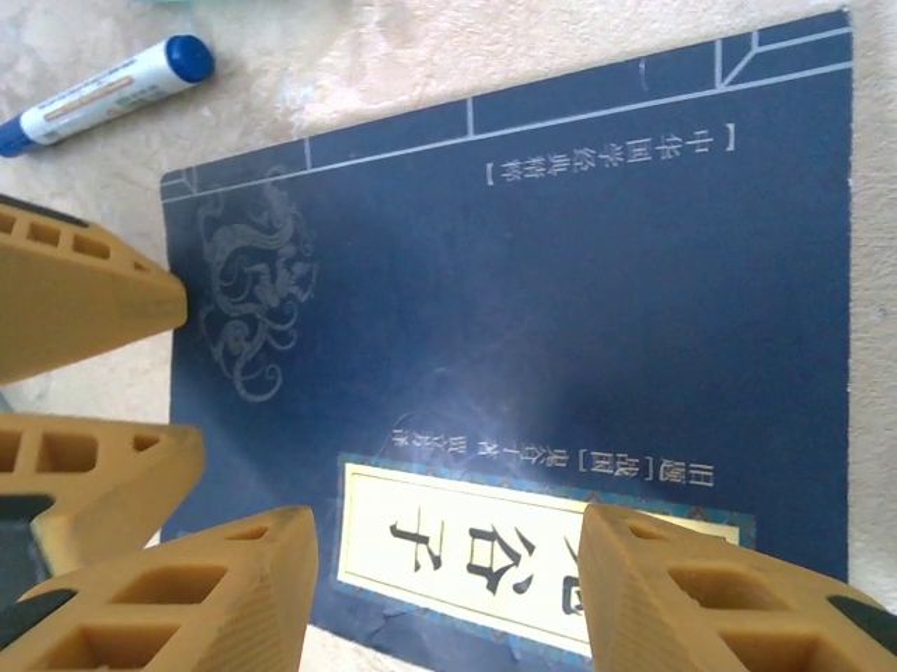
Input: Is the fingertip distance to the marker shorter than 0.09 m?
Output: No.
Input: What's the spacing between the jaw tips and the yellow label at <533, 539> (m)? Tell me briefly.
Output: roughly 0.035 m
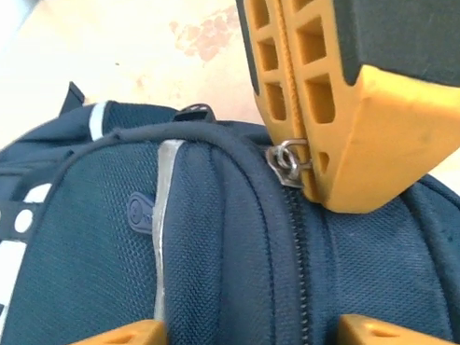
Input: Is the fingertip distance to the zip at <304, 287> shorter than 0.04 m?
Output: Yes.
